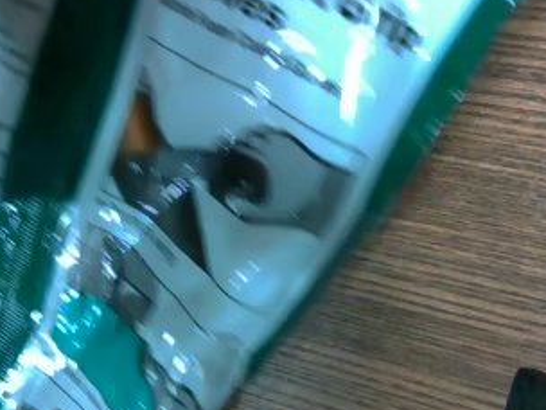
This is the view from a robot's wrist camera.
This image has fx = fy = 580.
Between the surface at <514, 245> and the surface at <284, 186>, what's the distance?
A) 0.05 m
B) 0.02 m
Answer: A
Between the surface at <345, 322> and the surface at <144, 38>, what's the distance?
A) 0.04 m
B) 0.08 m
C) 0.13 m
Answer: B
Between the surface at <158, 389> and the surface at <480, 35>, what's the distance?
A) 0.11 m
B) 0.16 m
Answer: A
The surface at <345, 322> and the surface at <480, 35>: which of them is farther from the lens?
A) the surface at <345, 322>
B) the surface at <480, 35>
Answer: A
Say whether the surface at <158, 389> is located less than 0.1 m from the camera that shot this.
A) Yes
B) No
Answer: B
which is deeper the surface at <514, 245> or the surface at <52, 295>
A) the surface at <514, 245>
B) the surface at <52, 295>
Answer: B
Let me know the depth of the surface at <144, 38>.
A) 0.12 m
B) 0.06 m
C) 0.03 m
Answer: A
